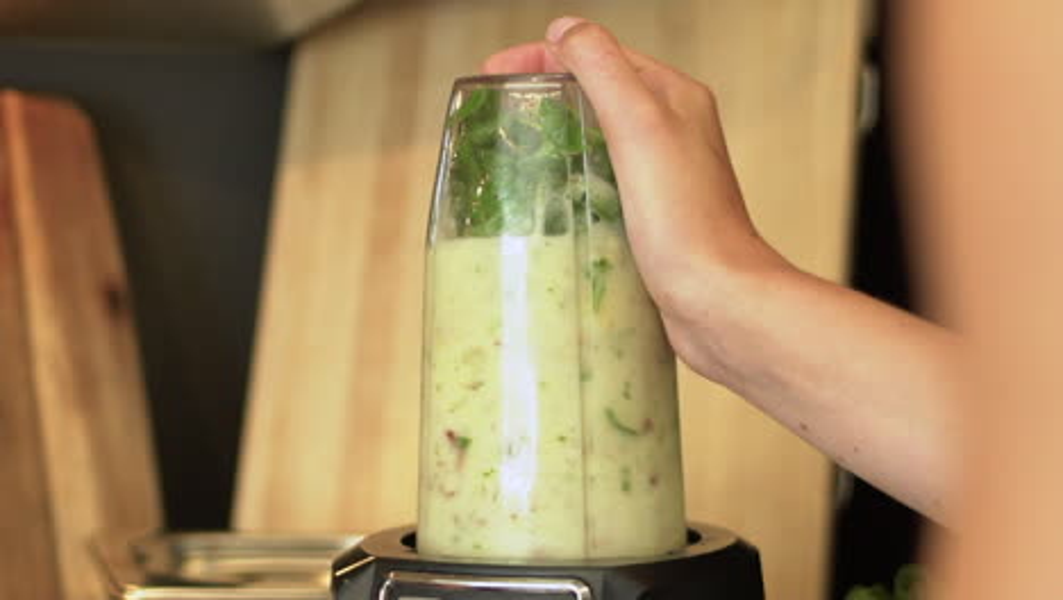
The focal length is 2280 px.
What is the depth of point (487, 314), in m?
0.87
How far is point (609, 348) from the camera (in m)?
0.87
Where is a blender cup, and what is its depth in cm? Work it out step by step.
Pixel: (541, 344)
Edge pixels: (509, 76), (564, 557)
Size in pixels = √((564 − 509)² + (557 − 76)²) = 484 px
Physical size ≈ 18.5 cm
Distance from the camera = focal length × physical size ÷ size in pixels = 2280 × 18.5 ÷ 484 = 87.1 cm
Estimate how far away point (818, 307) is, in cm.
80.6
